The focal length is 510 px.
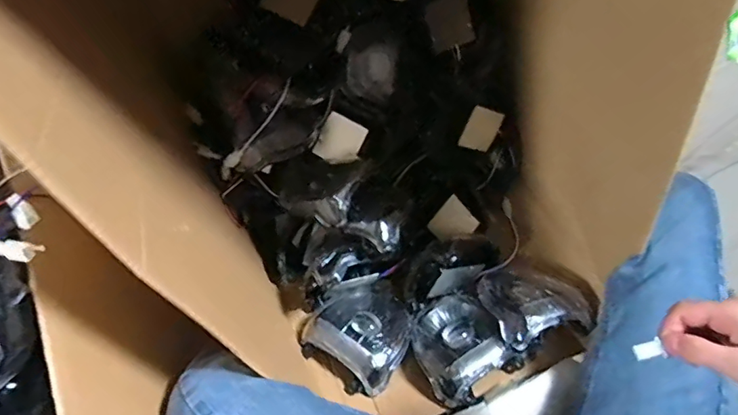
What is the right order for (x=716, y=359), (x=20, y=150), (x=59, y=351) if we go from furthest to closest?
1. (x=59, y=351)
2. (x=716, y=359)
3. (x=20, y=150)

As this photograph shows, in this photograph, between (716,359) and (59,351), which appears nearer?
(716,359)

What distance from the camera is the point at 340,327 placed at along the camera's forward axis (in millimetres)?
682

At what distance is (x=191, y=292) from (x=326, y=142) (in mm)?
388

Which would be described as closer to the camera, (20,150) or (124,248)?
(20,150)

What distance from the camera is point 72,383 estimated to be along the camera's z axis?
40.4 centimetres

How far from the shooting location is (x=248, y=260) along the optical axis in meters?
0.701

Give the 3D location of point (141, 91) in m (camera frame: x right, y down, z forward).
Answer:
(-0.295, -0.150, 0.665)

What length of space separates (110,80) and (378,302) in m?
0.458

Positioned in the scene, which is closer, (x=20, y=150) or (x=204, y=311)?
(x=20, y=150)

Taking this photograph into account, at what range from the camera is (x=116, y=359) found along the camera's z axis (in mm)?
451

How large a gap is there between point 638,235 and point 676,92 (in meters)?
0.190

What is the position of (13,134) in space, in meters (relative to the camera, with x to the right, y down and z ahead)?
(-0.193, -0.040, 0.281)

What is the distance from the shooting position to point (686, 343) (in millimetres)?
346

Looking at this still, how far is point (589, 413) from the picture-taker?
0.533 m

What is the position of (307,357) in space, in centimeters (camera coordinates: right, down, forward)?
(-8.1, 19.9, 67.2)

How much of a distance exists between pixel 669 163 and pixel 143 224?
0.500 meters

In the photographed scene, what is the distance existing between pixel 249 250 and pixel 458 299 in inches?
12.01

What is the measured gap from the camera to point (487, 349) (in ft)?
2.081

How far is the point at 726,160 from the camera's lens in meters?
1.000

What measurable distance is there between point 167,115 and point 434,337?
0.458 m

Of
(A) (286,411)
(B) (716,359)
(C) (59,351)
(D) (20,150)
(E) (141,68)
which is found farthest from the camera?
(E) (141,68)

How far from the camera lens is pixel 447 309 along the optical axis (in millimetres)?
684
